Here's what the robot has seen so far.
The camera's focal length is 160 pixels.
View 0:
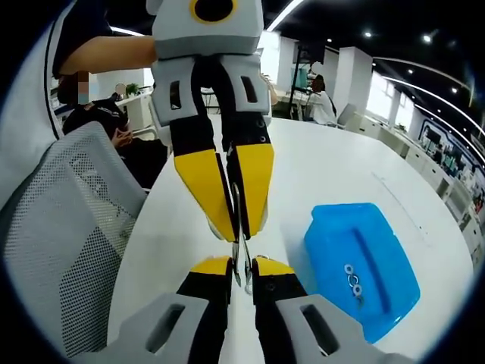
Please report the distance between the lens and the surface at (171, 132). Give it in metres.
Approximately 0.08 metres.

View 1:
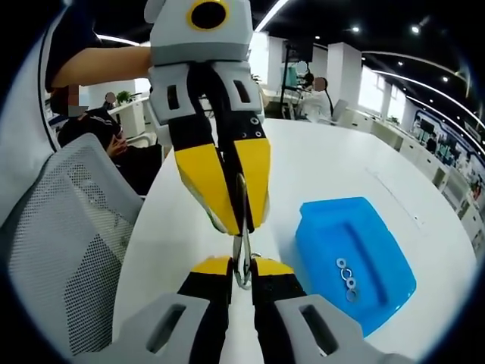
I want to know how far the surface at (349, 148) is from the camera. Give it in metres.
Approximately 0.51 metres.

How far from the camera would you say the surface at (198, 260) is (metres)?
Approximately 0.17 metres.

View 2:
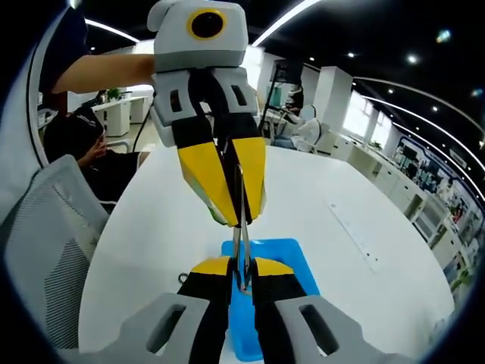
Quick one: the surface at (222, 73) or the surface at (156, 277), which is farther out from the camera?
The surface at (156, 277).

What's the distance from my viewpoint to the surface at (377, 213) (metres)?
Approximately 0.48 metres.

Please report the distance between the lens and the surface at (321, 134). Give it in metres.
Approximately 1.99 metres.

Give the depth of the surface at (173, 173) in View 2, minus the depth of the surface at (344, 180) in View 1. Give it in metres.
0.10 metres.

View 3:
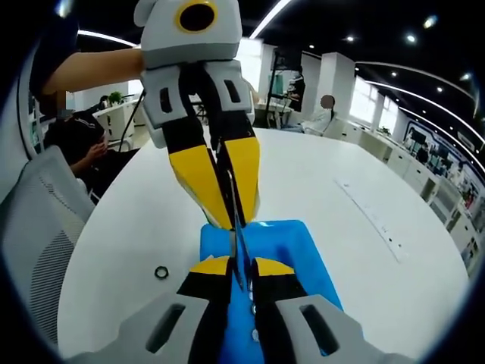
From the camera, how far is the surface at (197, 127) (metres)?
Approximately 0.09 metres.

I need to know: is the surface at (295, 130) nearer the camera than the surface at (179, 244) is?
No.

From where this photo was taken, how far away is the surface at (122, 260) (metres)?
Approximately 0.15 metres.

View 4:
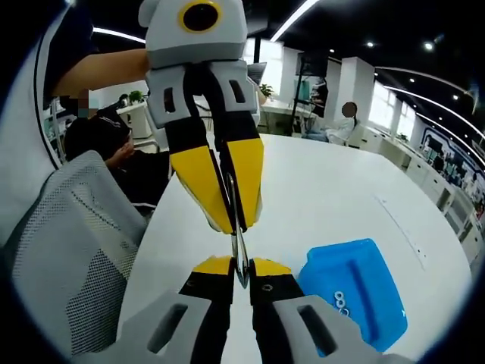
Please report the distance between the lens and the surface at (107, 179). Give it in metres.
Approximately 0.18 metres.

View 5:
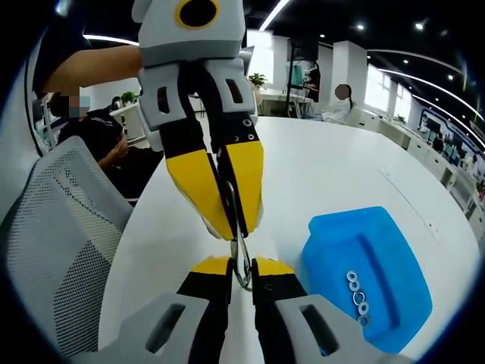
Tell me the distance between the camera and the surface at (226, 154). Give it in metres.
Approximately 0.08 metres.

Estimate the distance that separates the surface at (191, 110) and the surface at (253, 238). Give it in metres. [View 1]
Approximately 0.17 metres.

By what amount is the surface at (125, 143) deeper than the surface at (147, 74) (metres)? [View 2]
Approximately 0.72 metres.

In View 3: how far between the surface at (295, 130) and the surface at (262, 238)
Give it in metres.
Approximately 2.10 metres.

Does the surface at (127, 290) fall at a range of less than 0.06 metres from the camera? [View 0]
No.

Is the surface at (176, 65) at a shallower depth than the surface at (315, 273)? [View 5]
Yes.

